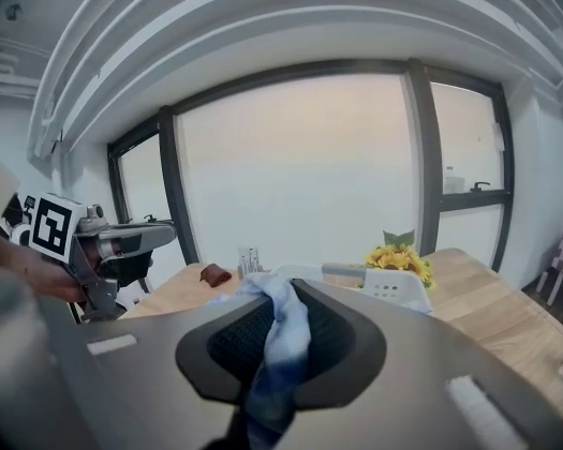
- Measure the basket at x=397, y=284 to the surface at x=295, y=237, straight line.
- approximately 32.1 inches
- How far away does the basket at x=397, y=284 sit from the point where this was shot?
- approximately 9.1 inches
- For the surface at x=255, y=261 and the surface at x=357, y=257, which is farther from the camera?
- the surface at x=357, y=257
